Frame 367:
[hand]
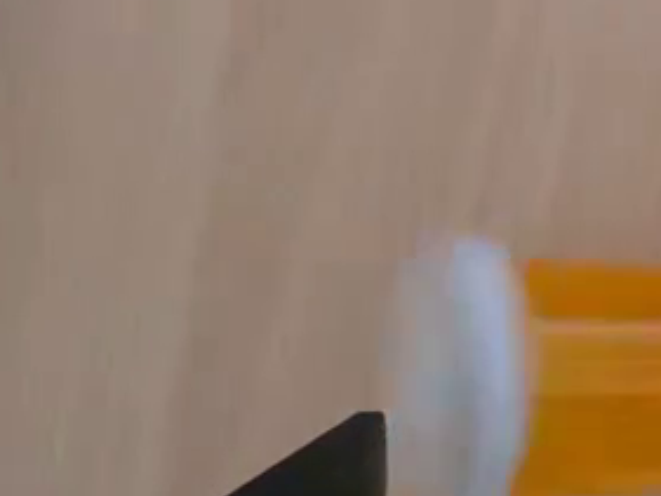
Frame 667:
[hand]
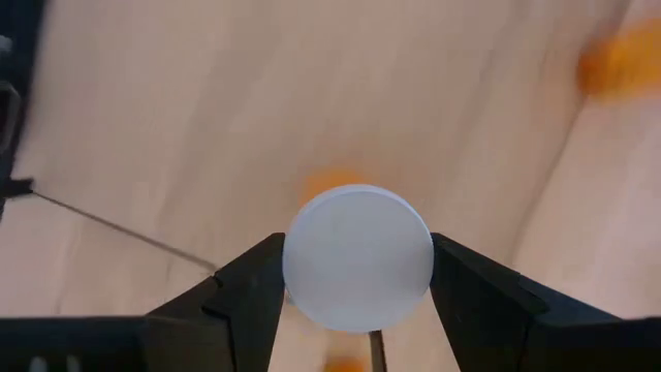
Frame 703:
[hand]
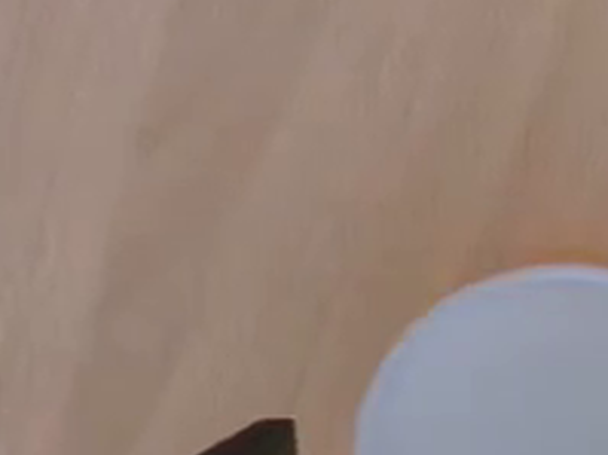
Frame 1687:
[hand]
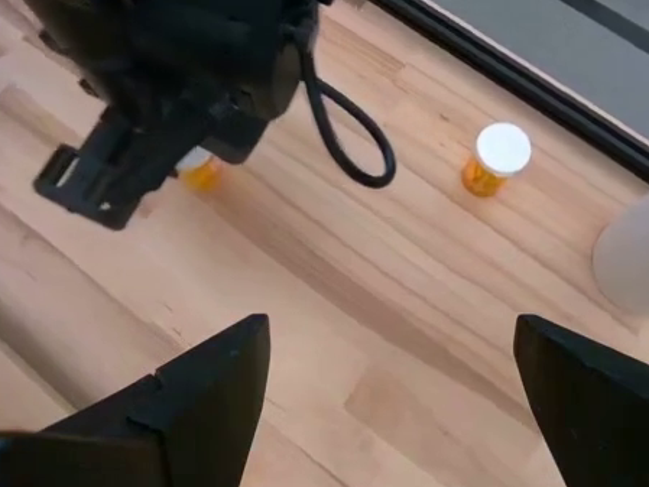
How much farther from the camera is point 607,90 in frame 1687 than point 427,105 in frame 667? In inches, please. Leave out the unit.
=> 46.7
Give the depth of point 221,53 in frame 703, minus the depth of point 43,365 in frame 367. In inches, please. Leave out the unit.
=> -1.5
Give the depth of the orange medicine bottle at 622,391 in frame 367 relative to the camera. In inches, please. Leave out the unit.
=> 4.7
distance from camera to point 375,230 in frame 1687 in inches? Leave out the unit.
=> 16.9
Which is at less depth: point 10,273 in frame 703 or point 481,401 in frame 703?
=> point 481,401 in frame 703
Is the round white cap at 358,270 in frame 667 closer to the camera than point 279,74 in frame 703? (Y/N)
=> Y.
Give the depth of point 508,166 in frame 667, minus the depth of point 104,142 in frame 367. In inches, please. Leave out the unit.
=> -2.0
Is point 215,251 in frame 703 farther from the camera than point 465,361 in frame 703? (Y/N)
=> Y.
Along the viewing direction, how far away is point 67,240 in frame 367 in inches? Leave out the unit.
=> 10.1
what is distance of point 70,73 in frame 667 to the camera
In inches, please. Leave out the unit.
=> 8.0
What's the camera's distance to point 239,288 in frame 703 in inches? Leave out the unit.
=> 8.7
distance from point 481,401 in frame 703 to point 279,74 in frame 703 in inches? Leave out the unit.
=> 5.1
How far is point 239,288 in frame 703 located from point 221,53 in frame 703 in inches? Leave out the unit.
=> 2.0
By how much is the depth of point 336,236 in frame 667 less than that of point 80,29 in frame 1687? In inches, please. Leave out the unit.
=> 4.1
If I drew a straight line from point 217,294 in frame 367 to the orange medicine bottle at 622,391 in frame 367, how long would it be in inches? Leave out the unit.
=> 5.6
